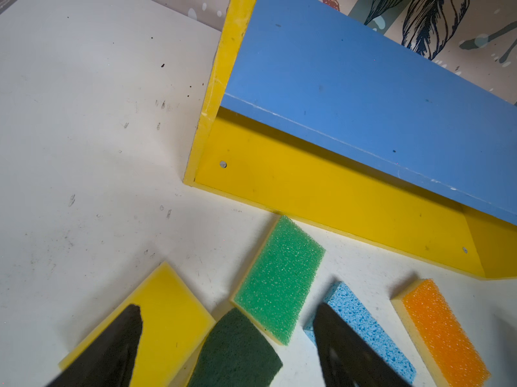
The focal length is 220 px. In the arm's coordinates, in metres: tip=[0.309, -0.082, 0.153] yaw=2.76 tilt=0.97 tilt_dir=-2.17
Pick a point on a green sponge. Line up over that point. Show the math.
Green sponge: at (239, 359)
Going straight down, the gripper lands at: (184, 311)
Offset right in the picture ≈ 0.052 m
Offset up in the picture ≈ -0.036 m
Picture right, in the arm's axes = (cos(yaw), sin(yaw)) = (cos(2.76), sin(2.76)) = (-0.928, 0.372)
Picture up, in the arm's axes = (-sin(yaw), cos(yaw)) = (-0.372, -0.928)
Move = offset right · picture right + offset up · picture up = 0.052 · (-0.928, 0.372) + (-0.036) · (-0.372, -0.928) = (-0.035, 0.053) m
New position = tip + move = (0.309, -0.082) + (-0.035, 0.053) = (0.274, -0.029) m
Length of the move = √((-0.035)² + 0.053²) = 0.064 m
Lined up already (within 0.02 m)? 0.064 ≥ 0.02, so no
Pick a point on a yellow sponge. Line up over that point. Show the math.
Yellow sponge: at (179, 323)
Going straight down, the gripper lands at: (184, 311)
Offset right in the picture ≈ -0.004 m
Offset up in the picture ≈ -0.008 m
Picture right, in the arm's axes = (cos(yaw), sin(yaw)) = (cos(2.76), sin(2.76)) = (-0.928, 0.372)
Picture up, in the arm's axes = (-sin(yaw), cos(yaw)) = (-0.372, -0.928)
Move = offset right · picture right + offset up · picture up = -0.004 · (-0.928, 0.372) + (-0.008) · (-0.372, -0.928) = (0.007, 0.006) m
New position = tip + move = (0.309, -0.082) + (0.007, 0.006) = (0.316, -0.076) m
Length of the move = √(0.007² + 0.006²) = 0.009 m
Lined up already (within 0.02 m)? 0.009 < 0.02, so yes
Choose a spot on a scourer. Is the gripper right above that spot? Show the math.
Scourer: at (457, 367)
Going straight down, the gripper lands at: (184, 311)
Offset right in the picture ≈ 0.332 m
Offset up in the picture ≈ -0.061 m
Picture right, in the arm's axes = (cos(yaw), sin(yaw)) = (cos(2.76), sin(2.76)) = (-0.928, 0.372)
Picture up, in the arm's axes = (-sin(yaw), cos(yaw)) = (-0.372, -0.928)
Move = offset right · picture right + offset up · picture up = 0.332 · (-0.928, 0.372) + (-0.061) · (-0.372, -0.928) = (-0.285, 0.180) m
New position = tip + move = (0.309, -0.082) + (-0.285, 0.180) = (0.024, 0.098) m
Length of the move = √((-0.285)² + 0.180²) = 0.337 m
Lined up (within 0.02 m)? 0.337 ≥ 0.02, so no
